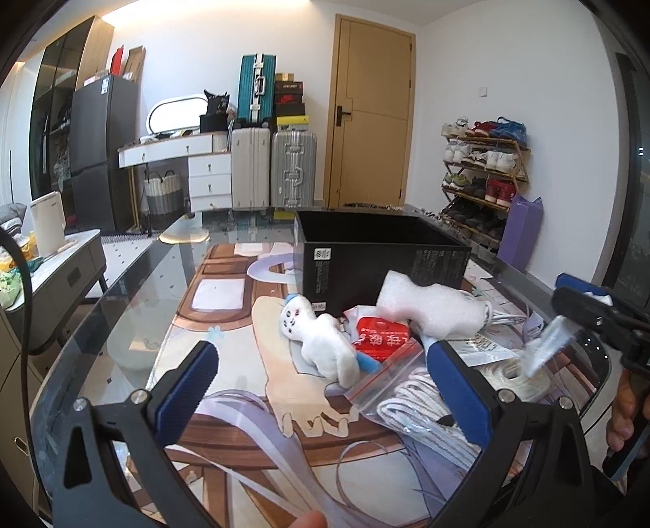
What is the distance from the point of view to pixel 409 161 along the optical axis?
2480mm

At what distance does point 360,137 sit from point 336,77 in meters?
0.69

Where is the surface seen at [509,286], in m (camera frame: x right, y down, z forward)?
(0.305, 0.027, 0.326)

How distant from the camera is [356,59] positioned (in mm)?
1818

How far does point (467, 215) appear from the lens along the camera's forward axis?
1.59 meters

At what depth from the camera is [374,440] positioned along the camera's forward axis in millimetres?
127

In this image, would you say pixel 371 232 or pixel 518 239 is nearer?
pixel 371 232

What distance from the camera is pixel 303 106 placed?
1718mm

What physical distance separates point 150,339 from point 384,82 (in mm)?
2825

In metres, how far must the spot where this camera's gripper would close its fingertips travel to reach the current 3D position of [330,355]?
0.03

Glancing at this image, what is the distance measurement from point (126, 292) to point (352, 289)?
275 millimetres

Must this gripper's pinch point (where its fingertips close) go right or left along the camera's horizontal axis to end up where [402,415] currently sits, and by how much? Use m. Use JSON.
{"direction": "right", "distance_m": 0.047}

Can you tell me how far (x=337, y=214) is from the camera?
307 mm

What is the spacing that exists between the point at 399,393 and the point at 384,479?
5.7cm

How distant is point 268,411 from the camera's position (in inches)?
5.60

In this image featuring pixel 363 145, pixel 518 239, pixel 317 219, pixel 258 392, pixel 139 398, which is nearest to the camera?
pixel 139 398

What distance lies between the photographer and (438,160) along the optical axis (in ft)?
6.67

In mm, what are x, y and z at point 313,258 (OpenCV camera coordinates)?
(-8, -9, 202)

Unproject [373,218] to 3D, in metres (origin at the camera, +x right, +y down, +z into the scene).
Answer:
(0.066, -0.068, 0.319)

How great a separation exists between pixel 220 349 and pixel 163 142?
200.2 centimetres

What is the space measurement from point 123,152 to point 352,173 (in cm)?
219.6

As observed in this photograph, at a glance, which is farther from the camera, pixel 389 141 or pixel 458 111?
pixel 389 141

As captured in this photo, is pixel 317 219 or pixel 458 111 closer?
pixel 317 219

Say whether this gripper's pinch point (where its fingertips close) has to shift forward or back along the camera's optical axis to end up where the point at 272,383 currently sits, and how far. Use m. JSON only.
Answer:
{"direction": "forward", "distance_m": 0.034}

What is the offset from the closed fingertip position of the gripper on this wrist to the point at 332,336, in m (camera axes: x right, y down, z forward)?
(0.006, 0.008, 0.027)

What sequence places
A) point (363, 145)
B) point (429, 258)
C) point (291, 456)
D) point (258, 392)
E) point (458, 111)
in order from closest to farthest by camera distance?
point (291, 456)
point (258, 392)
point (429, 258)
point (458, 111)
point (363, 145)

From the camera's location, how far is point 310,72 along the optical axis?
5.971 feet
